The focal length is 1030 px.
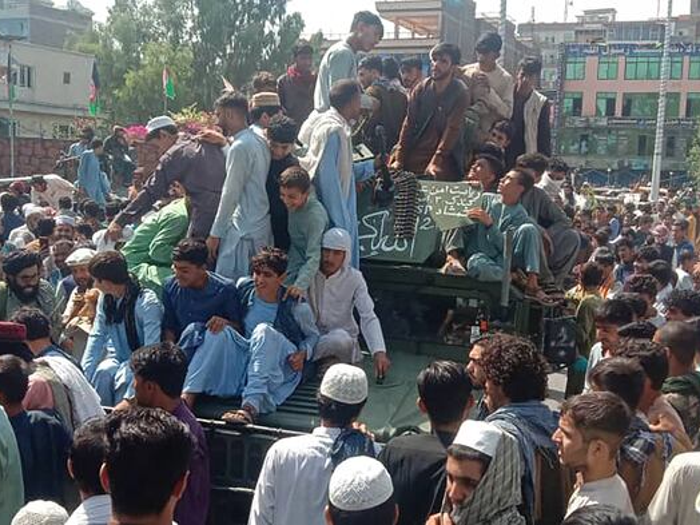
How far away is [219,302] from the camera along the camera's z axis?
624 centimetres

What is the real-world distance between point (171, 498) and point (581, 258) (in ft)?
29.0

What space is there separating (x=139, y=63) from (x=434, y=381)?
160 feet

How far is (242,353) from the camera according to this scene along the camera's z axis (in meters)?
6.11

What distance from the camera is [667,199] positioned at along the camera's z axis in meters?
35.1

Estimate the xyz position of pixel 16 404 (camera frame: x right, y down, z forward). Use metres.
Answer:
(-1.46, 0.62, 4.50)

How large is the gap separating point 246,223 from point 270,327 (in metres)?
1.15

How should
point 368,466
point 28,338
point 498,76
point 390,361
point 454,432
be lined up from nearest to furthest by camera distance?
1. point 368,466
2. point 454,432
3. point 28,338
4. point 390,361
5. point 498,76

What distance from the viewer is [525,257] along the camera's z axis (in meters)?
7.29

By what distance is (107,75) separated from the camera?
165ft

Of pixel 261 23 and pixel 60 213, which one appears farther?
pixel 261 23

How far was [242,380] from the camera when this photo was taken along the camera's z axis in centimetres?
610

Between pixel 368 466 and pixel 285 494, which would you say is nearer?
pixel 368 466

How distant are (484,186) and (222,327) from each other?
291 centimetres

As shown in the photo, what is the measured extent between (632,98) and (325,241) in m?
71.4

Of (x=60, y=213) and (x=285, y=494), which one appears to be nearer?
(x=285, y=494)

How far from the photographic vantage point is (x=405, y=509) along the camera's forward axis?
13.3ft

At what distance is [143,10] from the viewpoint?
167ft

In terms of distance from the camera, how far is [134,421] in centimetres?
300

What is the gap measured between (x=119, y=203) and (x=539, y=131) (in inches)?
199

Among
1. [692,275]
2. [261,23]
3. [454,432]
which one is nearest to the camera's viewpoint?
[454,432]

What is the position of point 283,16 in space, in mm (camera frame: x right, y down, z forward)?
(-3184, -11826, 49478)

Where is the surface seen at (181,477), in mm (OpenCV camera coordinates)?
(-489, 622, 2970)
